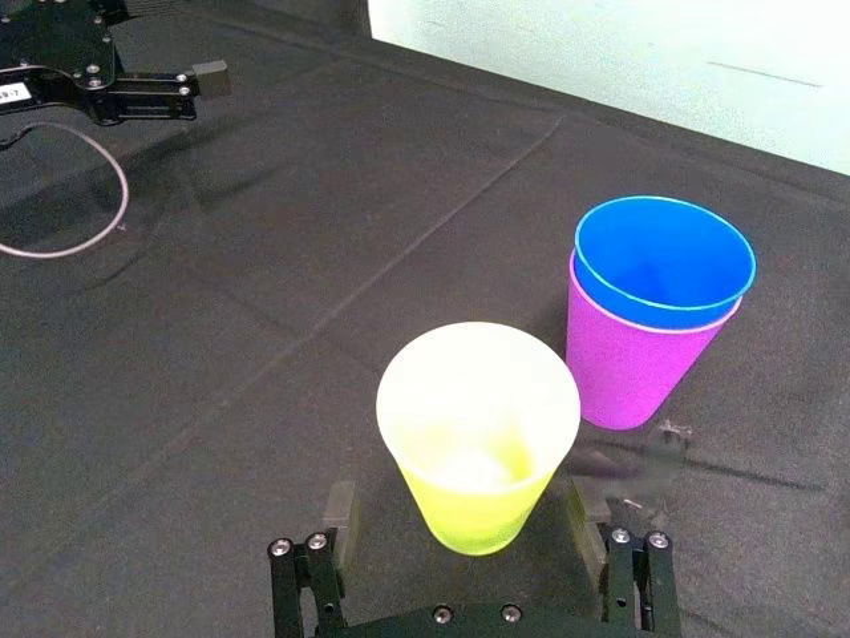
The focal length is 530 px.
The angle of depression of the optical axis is 47 deg.
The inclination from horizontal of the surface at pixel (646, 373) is 82 deg.
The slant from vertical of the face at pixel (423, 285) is 90 deg.
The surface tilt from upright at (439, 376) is 7 deg.
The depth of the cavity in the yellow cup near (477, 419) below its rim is 72 mm.
